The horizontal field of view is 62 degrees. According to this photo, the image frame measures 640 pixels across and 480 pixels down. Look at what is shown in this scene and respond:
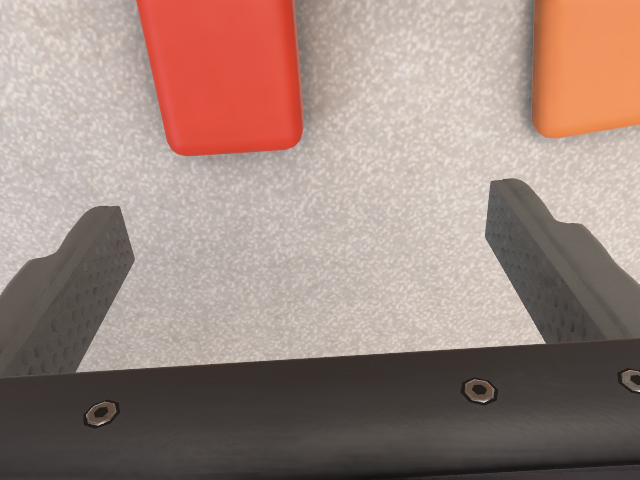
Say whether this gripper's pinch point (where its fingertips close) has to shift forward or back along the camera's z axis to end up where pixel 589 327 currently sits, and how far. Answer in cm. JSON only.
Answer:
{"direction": "back", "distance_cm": 6.2}

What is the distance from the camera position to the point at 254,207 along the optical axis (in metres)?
0.319

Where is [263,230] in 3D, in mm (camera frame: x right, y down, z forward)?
(-35, -6, 327)

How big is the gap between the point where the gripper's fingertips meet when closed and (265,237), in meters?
0.169

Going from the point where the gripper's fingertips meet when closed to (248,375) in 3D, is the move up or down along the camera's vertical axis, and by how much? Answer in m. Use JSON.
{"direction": "down", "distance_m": 0.025}

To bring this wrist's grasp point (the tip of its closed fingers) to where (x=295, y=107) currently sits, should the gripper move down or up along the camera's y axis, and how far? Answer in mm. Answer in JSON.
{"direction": "up", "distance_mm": 58}

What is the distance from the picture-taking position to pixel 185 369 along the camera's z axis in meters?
0.077

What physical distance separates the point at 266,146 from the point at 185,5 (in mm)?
72

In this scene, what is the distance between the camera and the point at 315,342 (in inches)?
14.68

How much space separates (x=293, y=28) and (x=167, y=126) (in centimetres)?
7.7

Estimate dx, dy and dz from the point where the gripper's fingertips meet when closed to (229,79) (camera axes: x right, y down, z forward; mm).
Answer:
(-38, -69, 82)

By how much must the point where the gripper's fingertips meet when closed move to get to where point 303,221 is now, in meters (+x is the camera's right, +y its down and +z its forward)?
(-0.006, -0.006, 0.161)

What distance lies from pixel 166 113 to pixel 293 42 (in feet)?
0.228

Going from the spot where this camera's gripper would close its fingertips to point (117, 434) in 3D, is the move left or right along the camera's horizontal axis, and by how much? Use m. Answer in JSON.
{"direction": "left", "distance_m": 0.022}

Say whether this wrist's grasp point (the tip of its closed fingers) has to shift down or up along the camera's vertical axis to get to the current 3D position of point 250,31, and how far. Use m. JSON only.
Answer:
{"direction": "up", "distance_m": 0.087}

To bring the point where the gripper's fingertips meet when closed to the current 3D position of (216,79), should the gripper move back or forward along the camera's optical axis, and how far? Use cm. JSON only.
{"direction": "forward", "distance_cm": 8.2}

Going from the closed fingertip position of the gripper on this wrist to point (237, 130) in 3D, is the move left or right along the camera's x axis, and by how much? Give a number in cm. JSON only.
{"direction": "left", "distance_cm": 3.6}

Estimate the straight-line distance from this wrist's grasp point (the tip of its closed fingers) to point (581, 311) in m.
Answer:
0.084

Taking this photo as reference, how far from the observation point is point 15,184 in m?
0.309

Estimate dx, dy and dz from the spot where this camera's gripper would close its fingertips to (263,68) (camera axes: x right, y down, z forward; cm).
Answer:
(-2.2, -7.3, 8.0)
